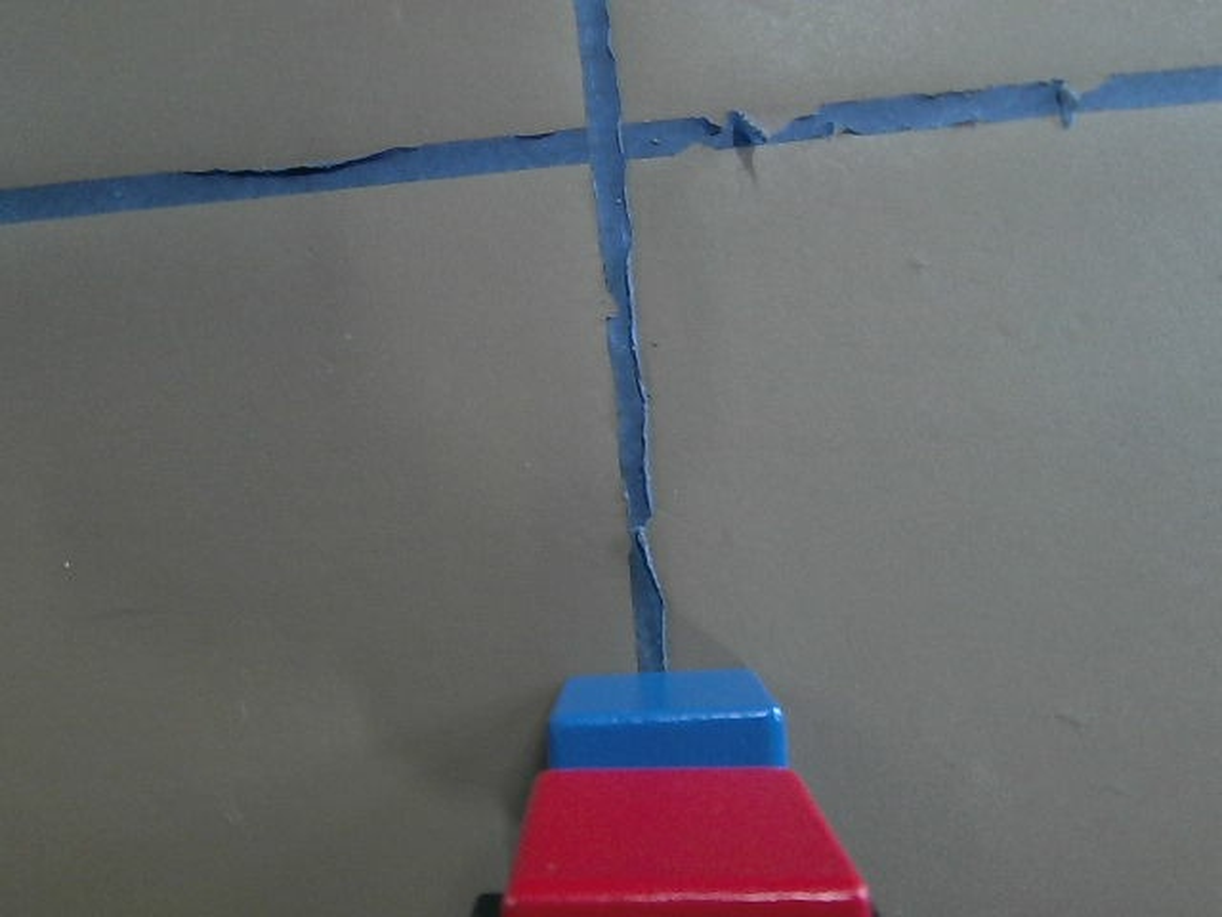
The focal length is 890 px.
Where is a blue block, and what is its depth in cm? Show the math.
Position in the image: (663, 719)
Edge pixels: (550, 721), (785, 718)
Size in the image = sqrt((785 - 550)^2 + (721 - 718)^2) = 235 px
True size: about 4.9 cm
Distance from the camera = focal length * true size / size in the image = 890 * 4.9 / 235 = 18.6 cm
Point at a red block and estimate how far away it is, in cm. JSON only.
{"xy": [686, 841], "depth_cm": 14.1}
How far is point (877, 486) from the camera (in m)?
0.236
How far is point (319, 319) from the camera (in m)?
0.242
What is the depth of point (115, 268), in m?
0.243
